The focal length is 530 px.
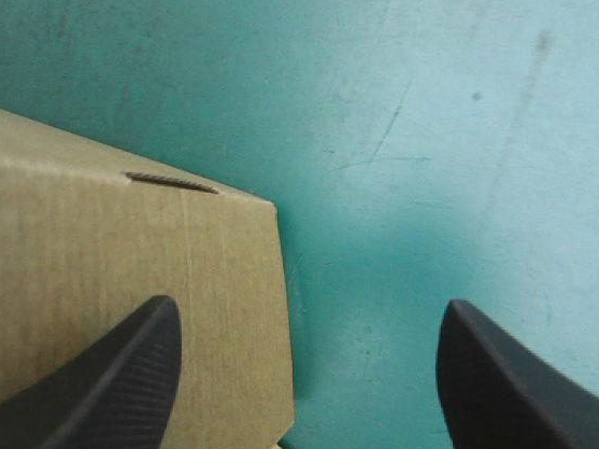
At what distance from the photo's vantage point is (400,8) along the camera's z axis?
0.253 m

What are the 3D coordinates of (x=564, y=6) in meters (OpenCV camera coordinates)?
(0.120, -0.098, 0.237)

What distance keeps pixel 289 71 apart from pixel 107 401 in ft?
0.696

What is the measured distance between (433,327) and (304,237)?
0.246 feet

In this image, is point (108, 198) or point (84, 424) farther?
point (108, 198)

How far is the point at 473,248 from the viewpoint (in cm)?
24.9

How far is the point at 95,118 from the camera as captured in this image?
0.954 feet

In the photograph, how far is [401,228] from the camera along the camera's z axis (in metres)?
0.256

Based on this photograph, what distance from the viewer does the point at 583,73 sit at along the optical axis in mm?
236

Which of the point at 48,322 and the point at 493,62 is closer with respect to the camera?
the point at 48,322

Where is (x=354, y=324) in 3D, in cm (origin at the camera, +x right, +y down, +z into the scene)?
(2.7, 4.9, 26.2)

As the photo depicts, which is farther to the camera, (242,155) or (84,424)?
(242,155)

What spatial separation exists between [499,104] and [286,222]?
4.56 inches

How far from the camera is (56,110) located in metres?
0.295

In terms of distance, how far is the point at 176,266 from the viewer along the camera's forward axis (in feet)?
0.548

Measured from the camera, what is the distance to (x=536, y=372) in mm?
90

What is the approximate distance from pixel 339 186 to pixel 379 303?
60mm
